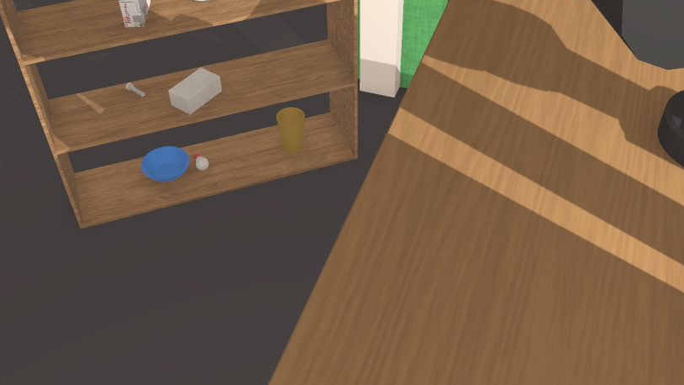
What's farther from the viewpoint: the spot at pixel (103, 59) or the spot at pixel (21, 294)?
The spot at pixel (103, 59).

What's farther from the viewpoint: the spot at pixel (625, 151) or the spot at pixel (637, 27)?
The spot at pixel (625, 151).

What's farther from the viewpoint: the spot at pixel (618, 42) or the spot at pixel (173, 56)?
The spot at pixel (173, 56).

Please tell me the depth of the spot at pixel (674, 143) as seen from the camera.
29.5 in.

